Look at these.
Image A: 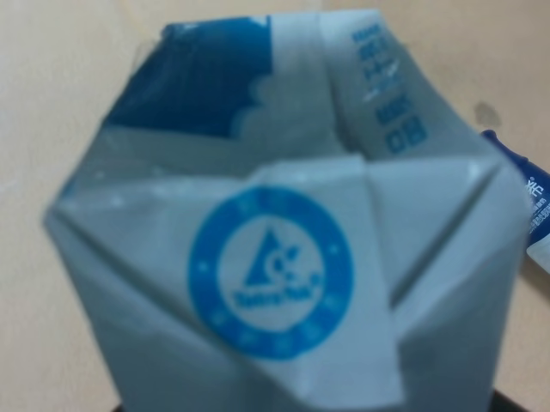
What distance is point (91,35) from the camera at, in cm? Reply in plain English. Point (91,35) sits about 34.2 centimeters away.
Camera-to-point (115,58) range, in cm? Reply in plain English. That's 33.9 centimeters.
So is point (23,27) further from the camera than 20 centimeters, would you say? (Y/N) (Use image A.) Y
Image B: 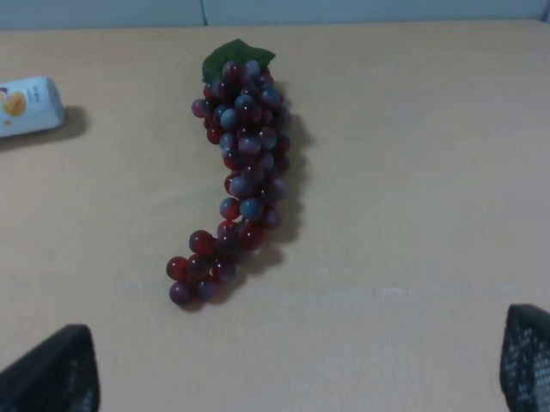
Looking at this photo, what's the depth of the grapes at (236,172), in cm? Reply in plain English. Depth: 43.4 centimeters.
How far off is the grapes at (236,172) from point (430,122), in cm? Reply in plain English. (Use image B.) Approximately 21.8 centimeters.
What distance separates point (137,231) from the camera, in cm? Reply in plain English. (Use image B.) That's 44.5 centimeters.
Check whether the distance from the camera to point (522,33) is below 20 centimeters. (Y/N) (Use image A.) N
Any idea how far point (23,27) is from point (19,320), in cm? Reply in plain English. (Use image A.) Just about 19.7 centimeters.
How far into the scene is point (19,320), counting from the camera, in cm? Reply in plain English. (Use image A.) Point (19,320) sits about 27.6 centimeters away.
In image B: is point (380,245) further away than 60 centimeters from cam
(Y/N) N
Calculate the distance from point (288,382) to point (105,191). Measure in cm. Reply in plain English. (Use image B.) It's about 24.4 centimeters.
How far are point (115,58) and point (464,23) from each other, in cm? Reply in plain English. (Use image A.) That's roughly 24.9 centimeters.
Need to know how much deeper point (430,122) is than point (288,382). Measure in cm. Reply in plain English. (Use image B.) By about 16.9 centimeters.
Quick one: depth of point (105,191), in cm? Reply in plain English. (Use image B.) Looks like 47.6 centimeters.
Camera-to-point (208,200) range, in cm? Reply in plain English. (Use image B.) Close to 46.5 centimeters.
